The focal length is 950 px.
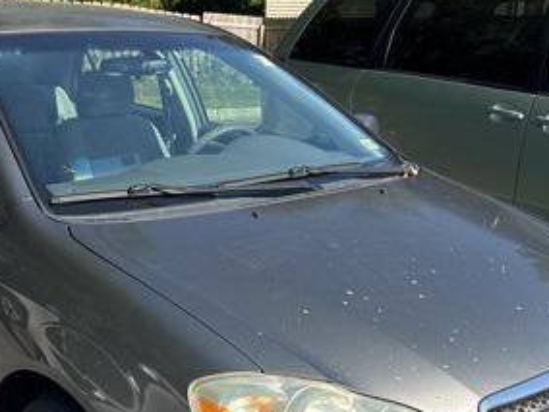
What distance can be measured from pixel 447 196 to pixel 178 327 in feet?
4.52

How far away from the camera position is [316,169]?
3293 mm

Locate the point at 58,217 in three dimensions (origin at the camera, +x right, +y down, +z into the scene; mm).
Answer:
(-601, 33, 2646)

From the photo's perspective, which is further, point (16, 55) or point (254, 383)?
point (16, 55)

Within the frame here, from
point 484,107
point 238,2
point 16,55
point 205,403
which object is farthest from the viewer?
point 238,2

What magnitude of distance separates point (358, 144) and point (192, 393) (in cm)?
176

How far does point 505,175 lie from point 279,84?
1.64 meters

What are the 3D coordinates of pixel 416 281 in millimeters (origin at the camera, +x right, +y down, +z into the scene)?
(375, 201, 2522)

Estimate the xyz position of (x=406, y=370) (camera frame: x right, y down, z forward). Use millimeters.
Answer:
(300, 373, 2145)

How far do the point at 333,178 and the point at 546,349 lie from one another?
111 cm

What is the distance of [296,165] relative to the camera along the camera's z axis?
3294 mm

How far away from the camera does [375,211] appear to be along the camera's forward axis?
117 inches

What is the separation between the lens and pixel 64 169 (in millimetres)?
2861

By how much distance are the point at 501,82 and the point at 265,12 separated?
28.4 meters

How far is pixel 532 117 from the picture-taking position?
4.84 m

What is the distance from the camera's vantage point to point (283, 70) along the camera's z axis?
13.0 feet

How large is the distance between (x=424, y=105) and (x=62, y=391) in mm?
3375

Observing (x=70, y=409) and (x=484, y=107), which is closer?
(x=70, y=409)

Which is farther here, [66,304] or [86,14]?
[86,14]

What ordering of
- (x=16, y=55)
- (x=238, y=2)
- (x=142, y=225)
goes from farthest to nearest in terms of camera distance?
(x=238, y=2) > (x=16, y=55) > (x=142, y=225)

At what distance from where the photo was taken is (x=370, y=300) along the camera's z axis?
2.39m

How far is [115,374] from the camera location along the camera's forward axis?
7.22 feet

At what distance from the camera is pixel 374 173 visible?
11.1ft
